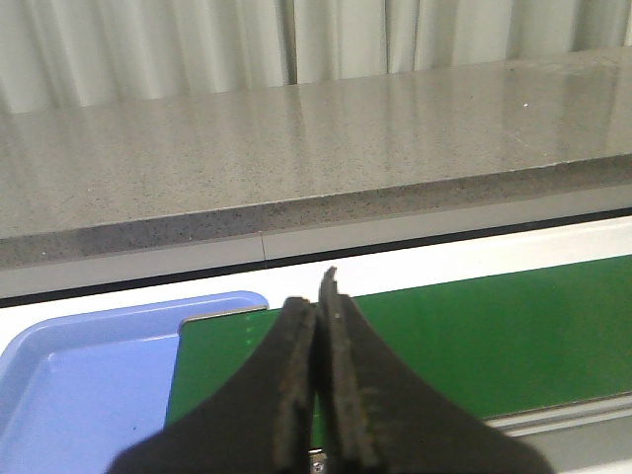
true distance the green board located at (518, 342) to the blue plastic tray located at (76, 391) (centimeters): 39.6
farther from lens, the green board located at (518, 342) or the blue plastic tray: blue plastic tray
